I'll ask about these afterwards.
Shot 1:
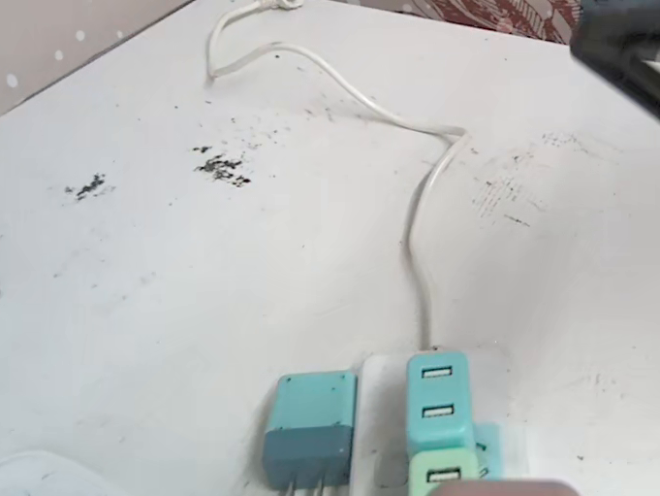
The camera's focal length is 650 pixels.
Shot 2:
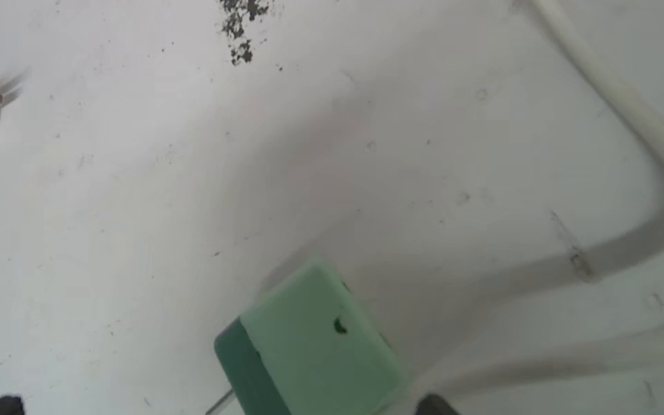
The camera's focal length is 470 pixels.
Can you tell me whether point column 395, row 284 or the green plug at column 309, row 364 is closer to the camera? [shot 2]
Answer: the green plug at column 309, row 364
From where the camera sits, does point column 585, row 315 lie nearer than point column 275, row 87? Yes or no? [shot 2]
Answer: yes
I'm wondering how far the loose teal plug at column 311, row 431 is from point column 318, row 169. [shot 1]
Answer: 9.2 inches
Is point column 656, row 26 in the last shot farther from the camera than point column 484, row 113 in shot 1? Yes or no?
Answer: no
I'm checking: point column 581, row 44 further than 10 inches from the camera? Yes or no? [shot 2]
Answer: no
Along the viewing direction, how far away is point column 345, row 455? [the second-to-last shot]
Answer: 12.5 inches
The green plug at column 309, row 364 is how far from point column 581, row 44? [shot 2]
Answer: 5.1 inches
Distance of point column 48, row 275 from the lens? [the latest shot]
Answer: 8.1 inches
